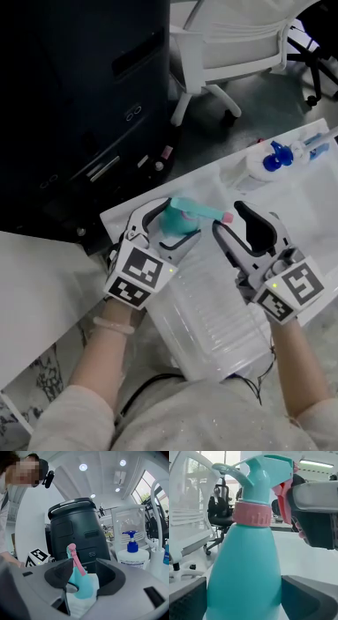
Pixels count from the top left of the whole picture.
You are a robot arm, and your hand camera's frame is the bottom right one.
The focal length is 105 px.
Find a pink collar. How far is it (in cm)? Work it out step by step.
Location: (252, 515)
Edge pixels: (233, 511), (270, 518)
Size in pixels = √((270 − 233)² + (518 − 511)²) = 38 px
Physical size ≈ 2.6 cm
Distance = focal length × physical size ÷ size in pixels = 105 × 2.6 ÷ 38 = 7.2 cm
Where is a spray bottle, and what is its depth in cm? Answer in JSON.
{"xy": [243, 560], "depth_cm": 6.4}
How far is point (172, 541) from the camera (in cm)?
42.6
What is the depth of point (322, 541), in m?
0.145
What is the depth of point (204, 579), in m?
0.074
